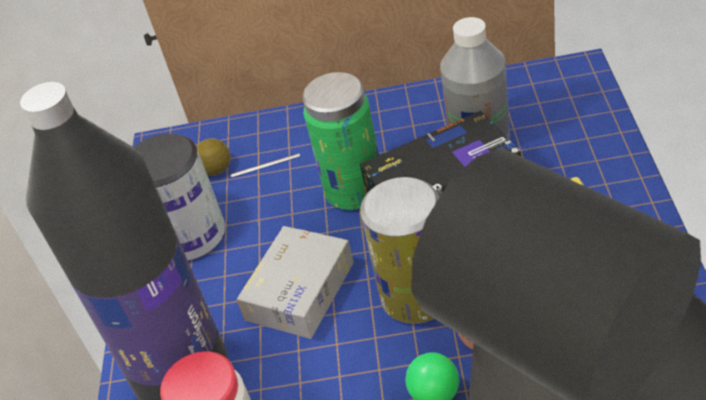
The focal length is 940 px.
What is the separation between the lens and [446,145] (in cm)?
87.6

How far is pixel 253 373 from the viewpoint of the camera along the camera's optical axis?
81.7 centimetres

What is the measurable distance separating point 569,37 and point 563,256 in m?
2.337

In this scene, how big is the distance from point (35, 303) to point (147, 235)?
612 mm

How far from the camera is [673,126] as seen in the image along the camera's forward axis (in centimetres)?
224.3

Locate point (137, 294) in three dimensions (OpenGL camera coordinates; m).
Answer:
(-0.160, -0.070, -0.698)

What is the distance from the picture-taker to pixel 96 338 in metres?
2.068

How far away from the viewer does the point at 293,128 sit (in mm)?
1046

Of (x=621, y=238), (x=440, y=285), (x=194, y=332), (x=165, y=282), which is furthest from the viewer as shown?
(x=194, y=332)

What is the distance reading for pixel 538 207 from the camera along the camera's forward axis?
33.6 centimetres

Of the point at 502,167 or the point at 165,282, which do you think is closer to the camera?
the point at 502,167

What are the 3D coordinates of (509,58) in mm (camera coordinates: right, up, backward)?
(233, 211, -1401)

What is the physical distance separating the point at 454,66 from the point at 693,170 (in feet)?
4.621

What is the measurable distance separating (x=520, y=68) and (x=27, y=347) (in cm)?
69.2

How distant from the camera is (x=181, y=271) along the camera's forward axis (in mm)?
728

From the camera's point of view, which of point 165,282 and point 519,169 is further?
point 165,282

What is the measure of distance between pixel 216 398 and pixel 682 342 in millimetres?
385

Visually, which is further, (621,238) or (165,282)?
(165,282)

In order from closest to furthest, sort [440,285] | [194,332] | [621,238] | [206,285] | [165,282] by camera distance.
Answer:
1. [621,238]
2. [440,285]
3. [165,282]
4. [194,332]
5. [206,285]

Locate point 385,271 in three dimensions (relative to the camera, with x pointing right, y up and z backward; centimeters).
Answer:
(2.7, -5.9, -78.2)

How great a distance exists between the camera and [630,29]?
2535 mm

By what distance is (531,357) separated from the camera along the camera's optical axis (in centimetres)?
33.2

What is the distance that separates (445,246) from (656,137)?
2.009m
